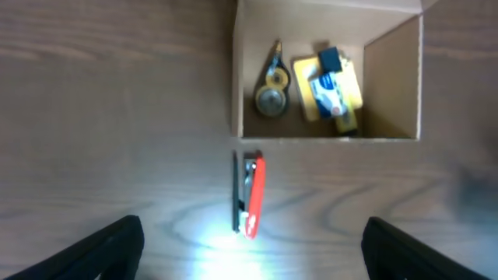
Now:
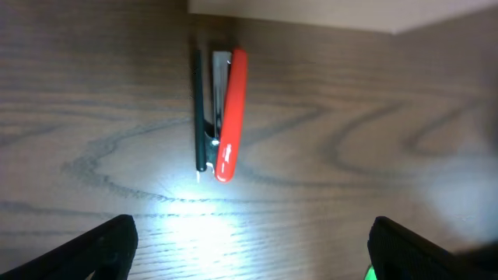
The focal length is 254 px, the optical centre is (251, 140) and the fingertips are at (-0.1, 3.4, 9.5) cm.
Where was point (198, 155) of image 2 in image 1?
[234, 222]
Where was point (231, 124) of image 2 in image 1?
[255, 204]
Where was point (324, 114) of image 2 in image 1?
[318, 193]
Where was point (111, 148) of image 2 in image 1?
[182, 216]
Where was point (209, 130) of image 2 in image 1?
[242, 206]
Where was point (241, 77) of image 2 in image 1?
[261, 175]
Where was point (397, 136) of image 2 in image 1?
[373, 207]
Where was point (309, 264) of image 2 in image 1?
out of view
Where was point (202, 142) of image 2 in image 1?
[237, 214]
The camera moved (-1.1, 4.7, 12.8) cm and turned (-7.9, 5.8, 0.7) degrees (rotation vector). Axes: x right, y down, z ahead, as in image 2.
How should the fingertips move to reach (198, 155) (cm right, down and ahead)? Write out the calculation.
Same point in image 1: (234, 222)
Lens distortion: small
With the camera's turn undone = (234, 222) rotated by (7.9, -5.8, -0.7) degrees = (210, 186)
Shift in y = 186 - 155 = 31 px
Pixels from centre = 186 - 140 = 46 px
Depth = (focal length * move down - pixels from centre * move ahead) / shift = (254 * 4.7 - 46 * 12.8) / 31 = (1193.8 - 588.8) / 31 = 605 / 31 = 19.5 cm
Right of the camera = (x - centre x) * depth / focal length = (198 - 251) * 19.5 / 254 = -4.1 cm
Down from the camera = (y - centre y) * depth / focal length = (155 - 140) * 19.5 / 254 = 1.2 cm
Offset = (right, down, depth) - fingertips = (-4.1, 1.2, 19.5) - (-0.1, 3.4, 9.5) = (-4.0, -2.2, 10.0) cm
Between the fingers? no
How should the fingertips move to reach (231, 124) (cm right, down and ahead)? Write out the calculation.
Same point in image 1: (255, 204)
Lens distortion: small
With the camera's turn undone = (255, 204) rotated by (7.9, -5.8, -0.7) degrees = (230, 168)
Shift in y = 168 - 124 = 44 px
Pixels from centre = 168 - 140 = 28 px
Depth = (focal length * move down - pixels from centre * move ahead) / shift = (254 * 4.7 - 28 * 12.8) / 44 = (1193.8 - 358.4) / 44 = 835.4 / 44 = 19.0 cm
Right of the camera = (x - centre x) * depth / focal length = (231 - 251) * 19.0 / 254 = -1.5 cm
Down from the camera = (y - centre y) * depth / focal length = (124 - 140) * 19.0 / 254 = -1.2 cm
Offset = (right, down, depth) - fingertips = (-1.5, -1.2, 19.0) - (-0.1, 3.4, 9.5) = (-1.4, -4.6, 9.5) cm
Between the fingers? no
